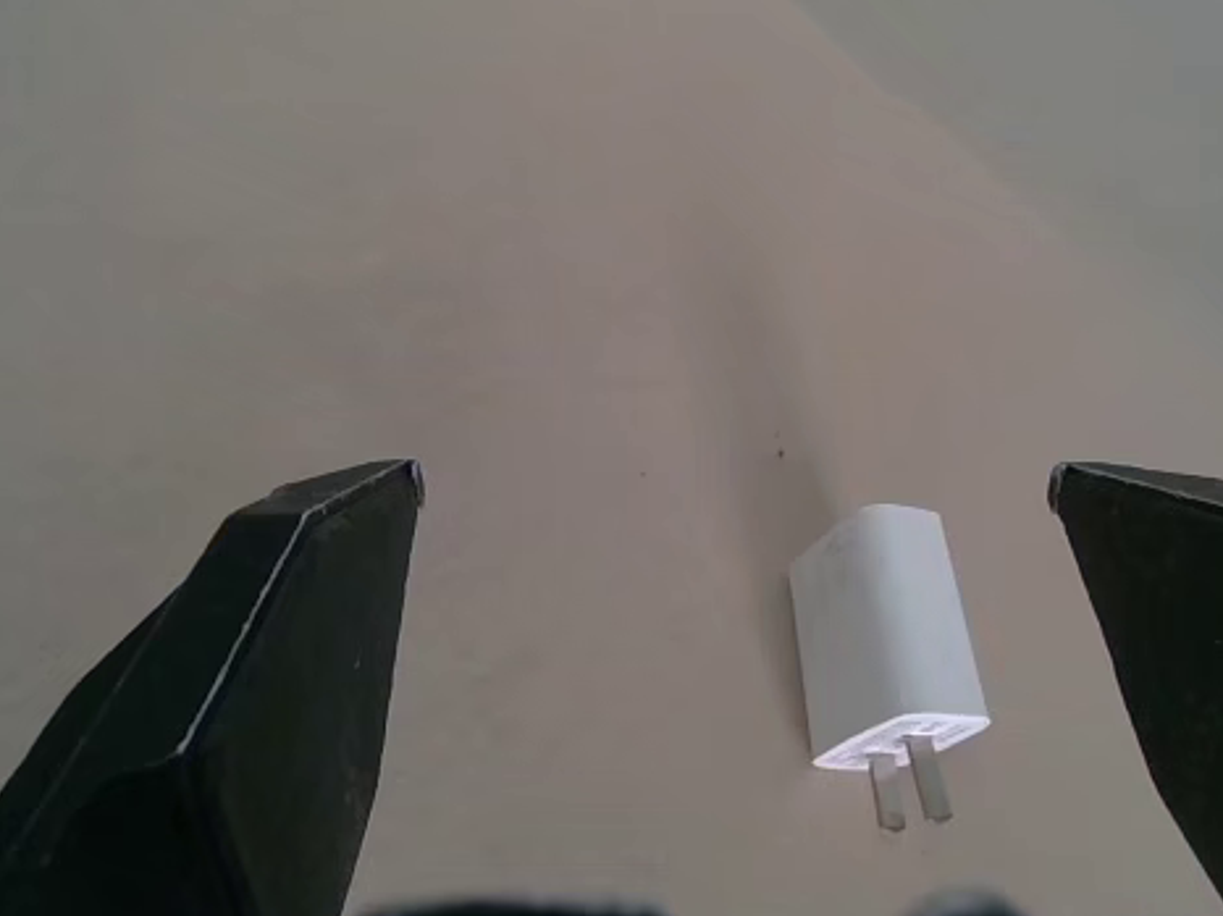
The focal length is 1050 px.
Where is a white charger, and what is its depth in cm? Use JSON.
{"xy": [893, 691], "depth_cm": 21.0}
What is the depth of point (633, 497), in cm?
24.8
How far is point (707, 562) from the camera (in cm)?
24.7
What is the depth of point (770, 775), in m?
0.224
